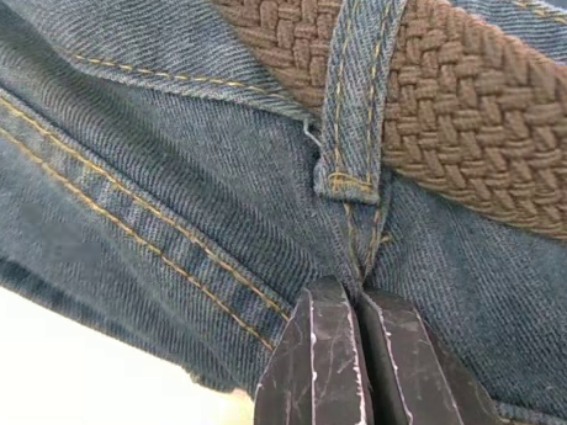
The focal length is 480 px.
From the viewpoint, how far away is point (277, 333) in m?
0.103

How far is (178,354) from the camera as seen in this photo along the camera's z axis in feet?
0.373

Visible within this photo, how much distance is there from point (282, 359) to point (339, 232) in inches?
1.40

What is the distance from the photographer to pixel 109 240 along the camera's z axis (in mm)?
115

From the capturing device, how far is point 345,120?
0.315 ft

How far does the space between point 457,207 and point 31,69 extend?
4.20 inches

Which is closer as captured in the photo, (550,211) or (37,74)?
(550,211)

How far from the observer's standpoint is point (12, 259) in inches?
5.02

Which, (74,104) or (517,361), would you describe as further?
(74,104)

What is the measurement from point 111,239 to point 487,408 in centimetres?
8.8

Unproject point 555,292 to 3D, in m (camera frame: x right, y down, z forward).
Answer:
(0.053, 0.015, 0.089)

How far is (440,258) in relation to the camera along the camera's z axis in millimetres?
96

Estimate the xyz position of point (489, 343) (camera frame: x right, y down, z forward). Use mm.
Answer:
(41, 26, 91)

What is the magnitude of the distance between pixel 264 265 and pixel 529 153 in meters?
0.058

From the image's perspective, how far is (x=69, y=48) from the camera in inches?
4.59

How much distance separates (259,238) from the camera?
0.354ft

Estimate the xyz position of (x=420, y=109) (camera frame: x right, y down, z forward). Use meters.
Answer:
(0.027, -0.020, 0.093)

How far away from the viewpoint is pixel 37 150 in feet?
0.397

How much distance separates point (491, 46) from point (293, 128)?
0.136ft

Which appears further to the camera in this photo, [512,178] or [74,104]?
[74,104]
